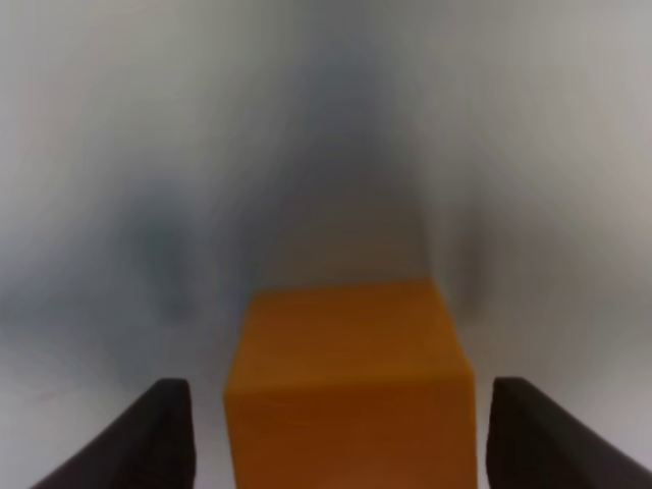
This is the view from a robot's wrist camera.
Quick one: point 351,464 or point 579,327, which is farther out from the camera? point 579,327
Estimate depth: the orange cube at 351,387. 108 millimeters
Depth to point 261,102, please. 141 millimeters
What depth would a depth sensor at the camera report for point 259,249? 150 millimeters
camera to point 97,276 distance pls 154 millimeters
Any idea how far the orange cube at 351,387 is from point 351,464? 15 millimeters
